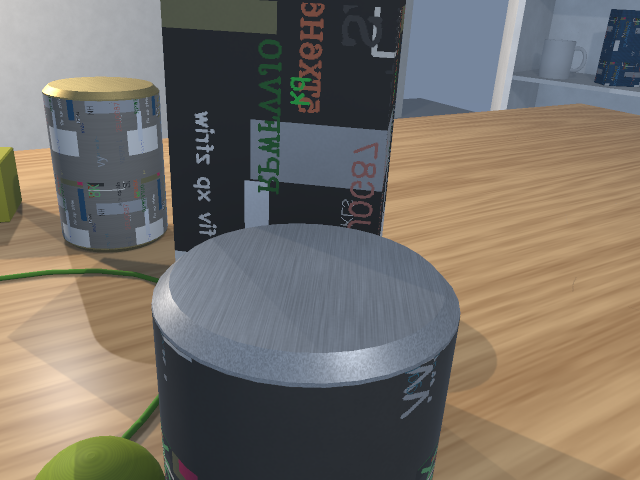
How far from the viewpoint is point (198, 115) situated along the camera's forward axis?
17.1cm

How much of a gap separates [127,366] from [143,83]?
205mm

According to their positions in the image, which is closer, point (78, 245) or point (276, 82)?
point (276, 82)

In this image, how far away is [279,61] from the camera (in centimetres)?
16.1

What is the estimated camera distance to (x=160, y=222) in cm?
41.1

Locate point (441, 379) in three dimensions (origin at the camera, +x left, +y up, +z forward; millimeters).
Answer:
(-27, -31, 125)

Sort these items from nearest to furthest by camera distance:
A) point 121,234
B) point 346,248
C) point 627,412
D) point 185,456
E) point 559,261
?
point 185,456 < point 346,248 < point 627,412 < point 121,234 < point 559,261

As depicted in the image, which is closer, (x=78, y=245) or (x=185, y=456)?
(x=185, y=456)

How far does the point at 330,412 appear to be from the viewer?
10.9 centimetres

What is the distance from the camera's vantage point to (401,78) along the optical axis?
16.473 ft

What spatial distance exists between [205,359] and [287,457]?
26 millimetres

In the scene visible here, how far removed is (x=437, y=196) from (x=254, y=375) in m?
0.459

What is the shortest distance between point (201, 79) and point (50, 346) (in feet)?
0.626

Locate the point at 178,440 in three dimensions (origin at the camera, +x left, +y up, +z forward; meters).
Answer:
(0.032, -0.045, 0.127)

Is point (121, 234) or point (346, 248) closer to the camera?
point (346, 248)

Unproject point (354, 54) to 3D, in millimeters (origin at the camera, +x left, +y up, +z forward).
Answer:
(-10, 52, 157)

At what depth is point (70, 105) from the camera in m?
0.351

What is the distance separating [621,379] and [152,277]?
0.896ft

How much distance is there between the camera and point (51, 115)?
0.361 metres

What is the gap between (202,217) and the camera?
18.5 cm

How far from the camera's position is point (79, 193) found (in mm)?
374

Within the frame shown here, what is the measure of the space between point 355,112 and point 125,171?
0.252 meters

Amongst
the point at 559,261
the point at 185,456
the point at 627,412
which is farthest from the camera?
the point at 559,261
